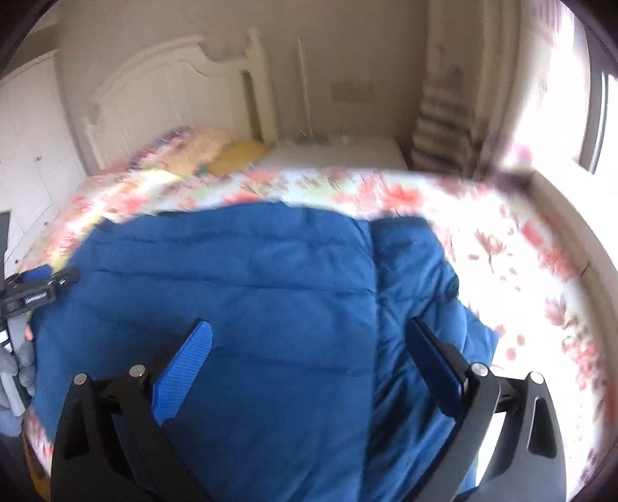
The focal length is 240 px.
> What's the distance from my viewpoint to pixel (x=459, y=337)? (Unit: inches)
4.5 in
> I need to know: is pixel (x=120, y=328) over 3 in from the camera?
Yes
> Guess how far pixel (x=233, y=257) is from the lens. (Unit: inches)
6.7 in
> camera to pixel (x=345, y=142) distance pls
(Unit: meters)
0.865 m
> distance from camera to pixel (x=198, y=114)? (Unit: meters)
0.973 m
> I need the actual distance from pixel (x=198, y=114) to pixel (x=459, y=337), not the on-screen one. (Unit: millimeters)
1318 mm
